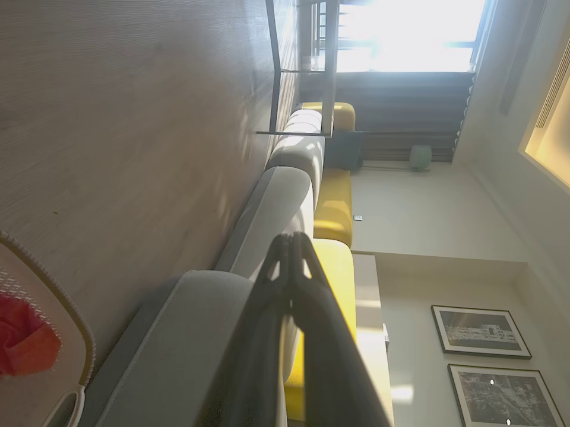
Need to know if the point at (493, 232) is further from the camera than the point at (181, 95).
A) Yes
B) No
A
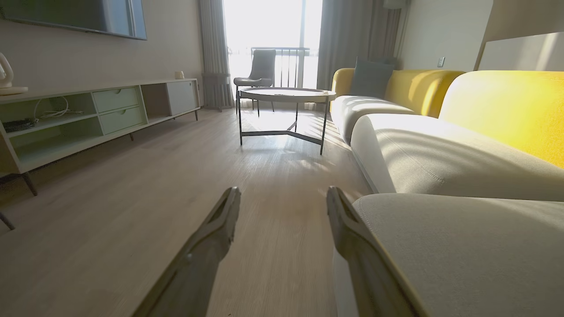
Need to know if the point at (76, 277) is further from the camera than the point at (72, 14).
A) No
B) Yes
A
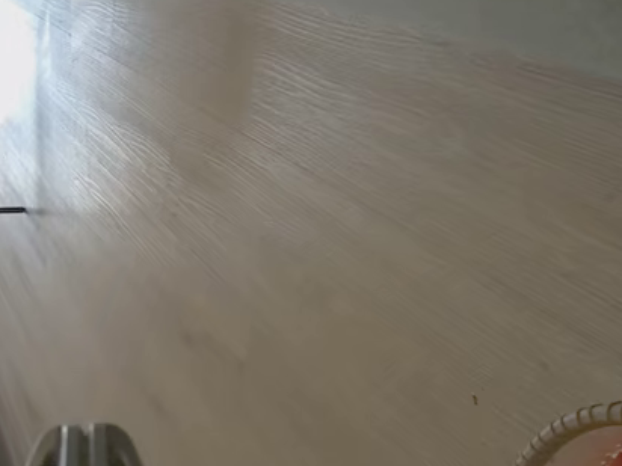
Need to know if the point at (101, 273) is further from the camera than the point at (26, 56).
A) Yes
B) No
B
